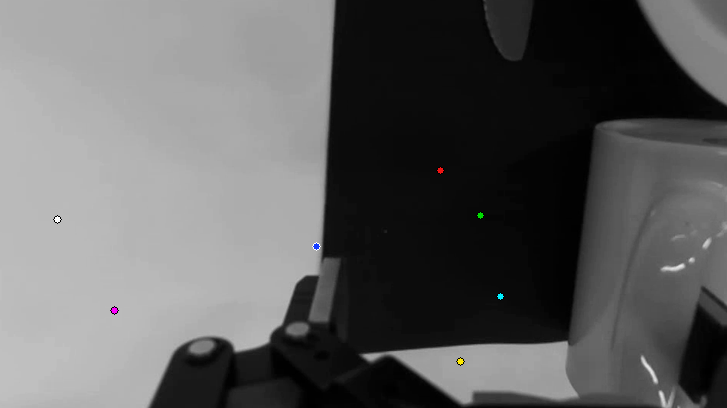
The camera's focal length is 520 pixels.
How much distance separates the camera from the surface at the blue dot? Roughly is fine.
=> 191 millimetres.
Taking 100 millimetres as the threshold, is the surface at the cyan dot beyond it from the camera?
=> Yes.
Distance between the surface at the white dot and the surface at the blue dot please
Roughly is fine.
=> 82 millimetres.
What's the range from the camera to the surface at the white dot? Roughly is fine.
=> 167 millimetres.
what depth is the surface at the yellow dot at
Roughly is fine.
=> 221 millimetres.
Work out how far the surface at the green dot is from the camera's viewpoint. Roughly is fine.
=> 203 millimetres.
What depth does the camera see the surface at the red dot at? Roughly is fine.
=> 193 millimetres.
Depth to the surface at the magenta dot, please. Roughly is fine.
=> 179 millimetres.
